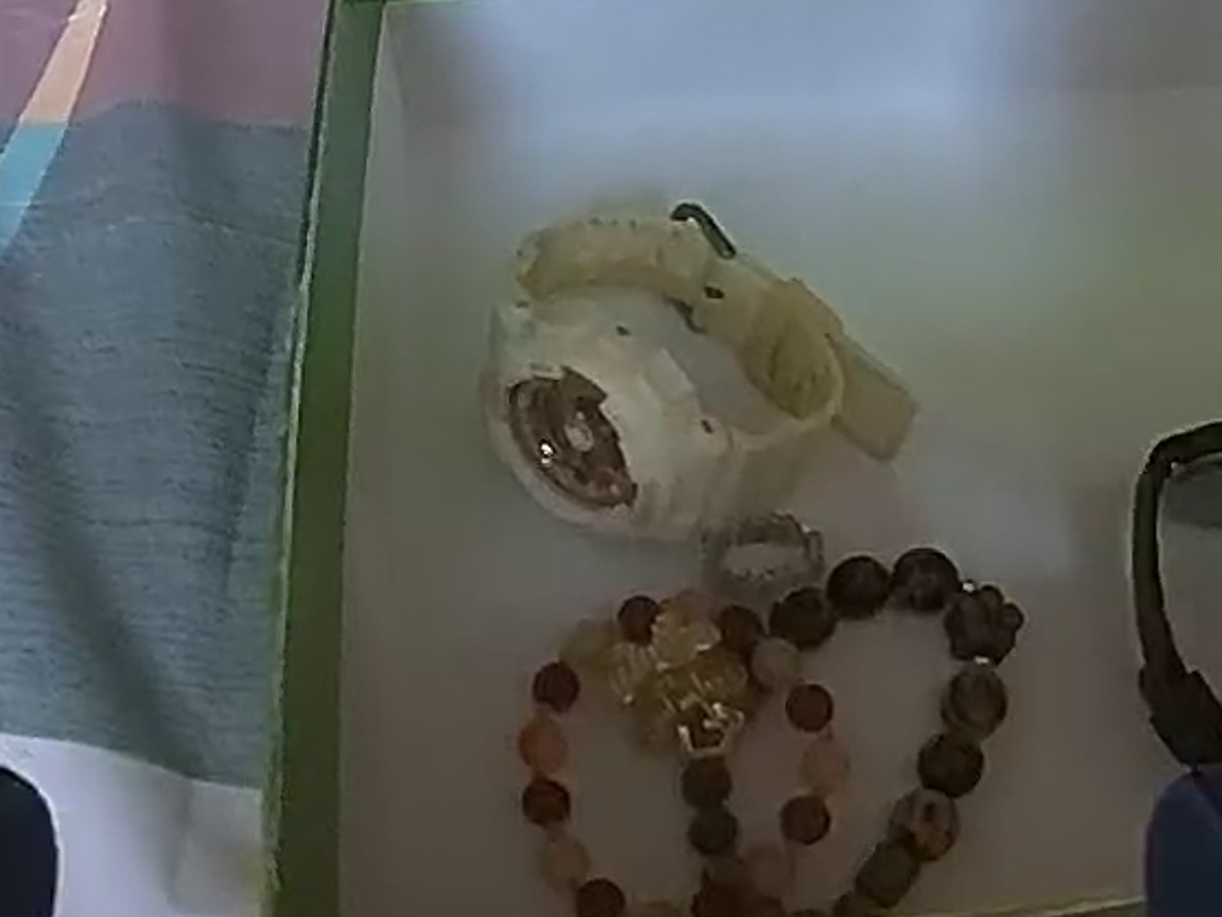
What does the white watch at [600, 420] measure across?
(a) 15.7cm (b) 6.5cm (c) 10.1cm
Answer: b
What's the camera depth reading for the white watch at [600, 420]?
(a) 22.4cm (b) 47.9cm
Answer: a
